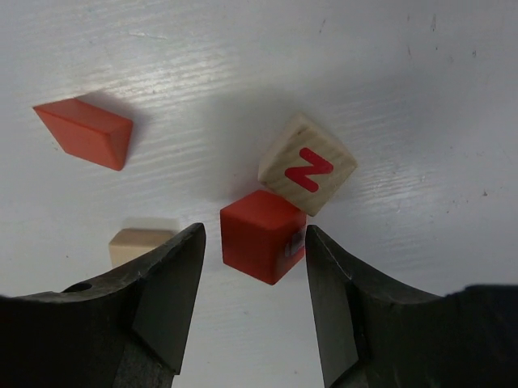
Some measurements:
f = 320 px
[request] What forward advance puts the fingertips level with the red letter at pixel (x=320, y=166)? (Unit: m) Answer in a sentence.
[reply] To be level with the red letter at pixel (x=320, y=166), the gripper must still advance 0.010 m.
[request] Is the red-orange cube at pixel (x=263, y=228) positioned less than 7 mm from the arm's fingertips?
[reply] No.
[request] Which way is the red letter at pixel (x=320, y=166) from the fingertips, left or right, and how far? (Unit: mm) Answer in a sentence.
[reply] The lateral move that lines the hand up with the red letter at pixel (x=320, y=166) is 28 mm right.
